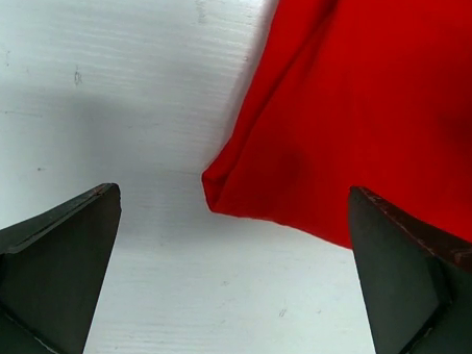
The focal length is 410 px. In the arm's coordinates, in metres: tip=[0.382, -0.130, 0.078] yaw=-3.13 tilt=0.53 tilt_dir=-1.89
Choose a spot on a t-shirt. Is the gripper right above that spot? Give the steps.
T-shirt: at (421, 51)
Going straight down, the gripper lands at: (213, 134)
Offset right in the image ≈ 0.101 m
Offset up in the image ≈ 0.041 m
Image right, in the arm's axes = (cos(yaw), sin(yaw)) = (cos(-3.13), sin(-3.13)) = (-1.000, -0.012)
Image up, in the arm's axes = (-sin(yaw), cos(yaw)) = (0.012, -1.000)
Move = offset right × image right + offset up × image up = 0.101 × (-1.000, -0.012) + 0.041 × (0.012, -1.000) = (-0.101, -0.042) m
New position = tip + move = (0.382, -0.130) + (-0.101, -0.042) = (0.281, -0.172) m
Length of the move = √((-0.101)² + (-0.042)²) = 0.109 m
Lined up (within 0.02 m)? 0.109 ≥ 0.02, so no
